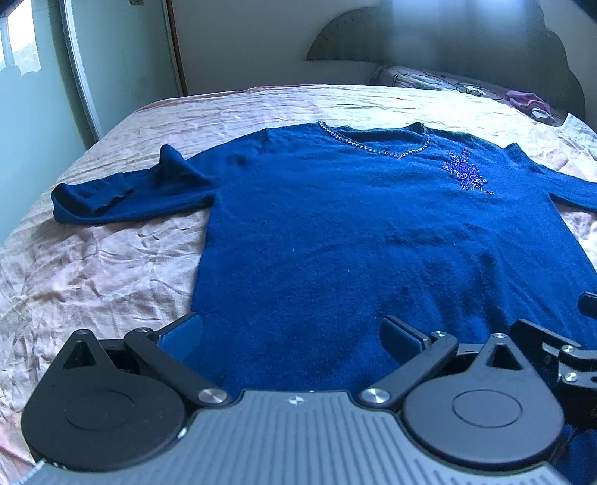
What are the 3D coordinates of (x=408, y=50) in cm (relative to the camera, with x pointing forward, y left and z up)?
(111.6, -60.4, 105.7)

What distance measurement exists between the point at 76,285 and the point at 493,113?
0.89m

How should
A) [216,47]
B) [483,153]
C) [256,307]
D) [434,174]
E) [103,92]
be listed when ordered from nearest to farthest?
[256,307] → [434,174] → [483,153] → [103,92] → [216,47]

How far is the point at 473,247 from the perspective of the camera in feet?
0.68

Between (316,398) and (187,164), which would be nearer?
(316,398)

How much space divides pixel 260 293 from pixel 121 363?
0.12 metres

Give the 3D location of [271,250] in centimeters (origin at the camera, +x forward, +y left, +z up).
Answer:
(22.4, 1.9, -0.1)

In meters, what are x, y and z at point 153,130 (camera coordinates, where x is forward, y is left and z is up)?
(0.494, 0.297, 0.250)

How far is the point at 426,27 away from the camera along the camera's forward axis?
0.99m

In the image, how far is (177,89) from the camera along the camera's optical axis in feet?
4.35

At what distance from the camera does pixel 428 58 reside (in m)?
1.12

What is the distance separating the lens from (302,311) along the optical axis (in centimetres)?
18.3

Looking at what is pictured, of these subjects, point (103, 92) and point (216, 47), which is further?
point (216, 47)

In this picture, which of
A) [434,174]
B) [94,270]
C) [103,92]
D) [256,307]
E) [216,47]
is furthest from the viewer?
[216,47]

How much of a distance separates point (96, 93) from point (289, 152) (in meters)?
0.93

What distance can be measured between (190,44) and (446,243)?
5.438 ft

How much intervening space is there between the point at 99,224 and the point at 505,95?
1.52 metres

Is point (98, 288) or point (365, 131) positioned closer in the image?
point (98, 288)

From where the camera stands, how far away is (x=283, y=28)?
1115 mm

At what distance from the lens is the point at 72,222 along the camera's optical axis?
272 millimetres

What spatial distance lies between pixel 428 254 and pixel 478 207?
11.2 cm

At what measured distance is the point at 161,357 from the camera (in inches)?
2.98

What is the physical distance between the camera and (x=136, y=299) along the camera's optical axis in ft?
0.65
